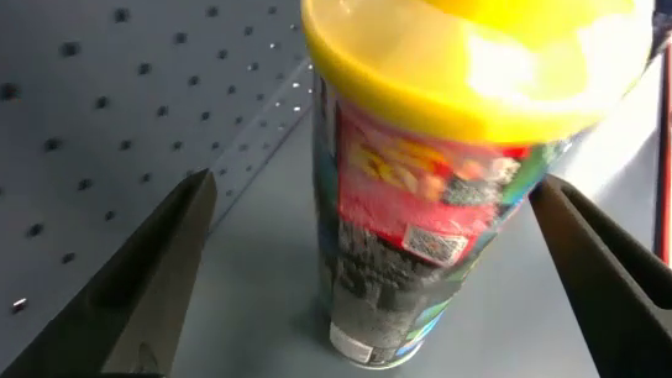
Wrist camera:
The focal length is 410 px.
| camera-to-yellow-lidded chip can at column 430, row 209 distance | 9.0 cm. |
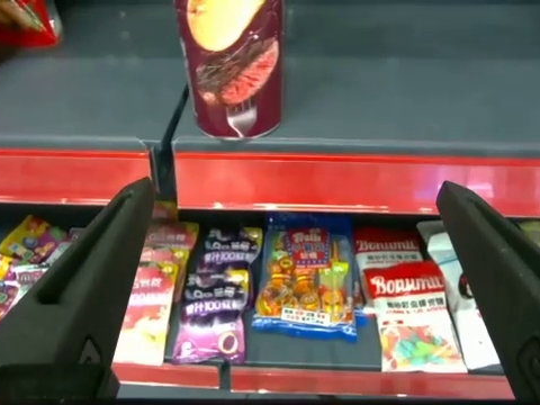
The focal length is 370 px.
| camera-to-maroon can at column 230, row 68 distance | 22.3 cm. |
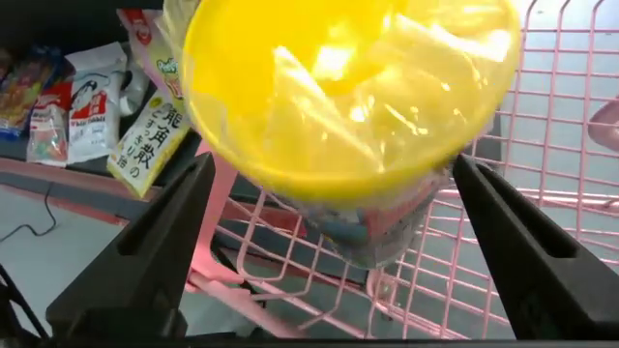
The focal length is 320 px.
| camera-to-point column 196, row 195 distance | 10.6 cm. |
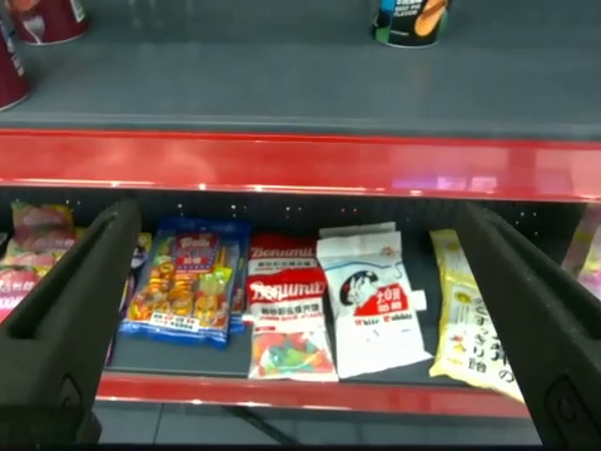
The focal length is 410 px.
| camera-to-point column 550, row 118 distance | 29.4 cm. |
